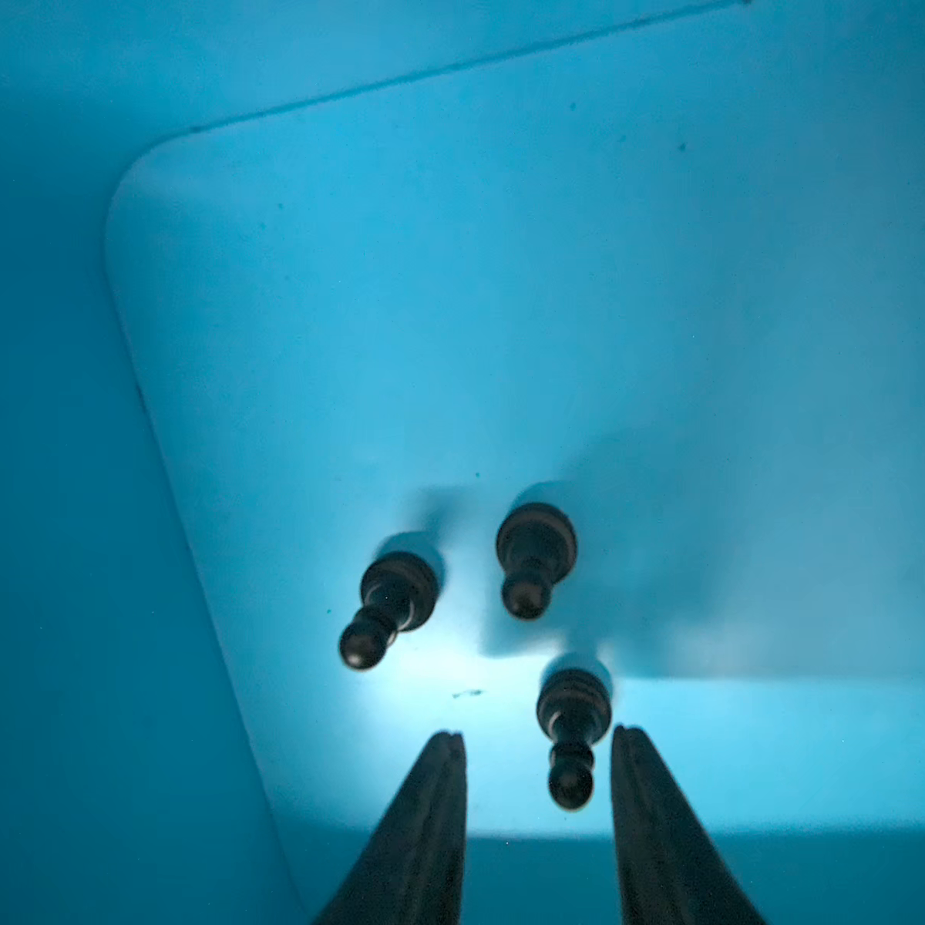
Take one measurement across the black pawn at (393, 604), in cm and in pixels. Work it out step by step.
True size ≈ 2.2 cm
Opposite edges: (370, 667), (412, 554)
Apparent size = √((412 - 370)² + (667 - 554)²) = 121 px
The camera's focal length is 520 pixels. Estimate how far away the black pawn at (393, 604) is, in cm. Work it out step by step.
Depth = focal length · true size / apparent size = 520 · 2.2 / 121 = 9.5 cm
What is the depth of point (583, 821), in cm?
11.9
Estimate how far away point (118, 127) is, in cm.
8.3
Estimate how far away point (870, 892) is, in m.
0.11
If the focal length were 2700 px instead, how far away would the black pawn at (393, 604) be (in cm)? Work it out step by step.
Depth = focal length · true size / apparent size = 2700 · 2.2 / 121 = 49.1 cm
